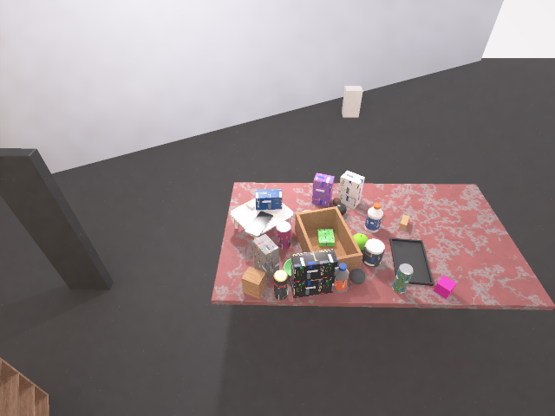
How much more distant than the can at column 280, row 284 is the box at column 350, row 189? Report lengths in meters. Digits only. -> 0.40
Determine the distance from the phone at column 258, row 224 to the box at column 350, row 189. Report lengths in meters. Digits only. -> 0.50
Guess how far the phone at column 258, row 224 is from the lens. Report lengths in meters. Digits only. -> 1.51
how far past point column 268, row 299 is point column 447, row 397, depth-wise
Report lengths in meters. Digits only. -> 0.32
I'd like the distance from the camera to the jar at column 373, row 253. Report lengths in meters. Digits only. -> 1.40
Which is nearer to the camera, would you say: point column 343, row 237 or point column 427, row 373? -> point column 343, row 237
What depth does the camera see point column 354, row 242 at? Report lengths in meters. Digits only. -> 1.41
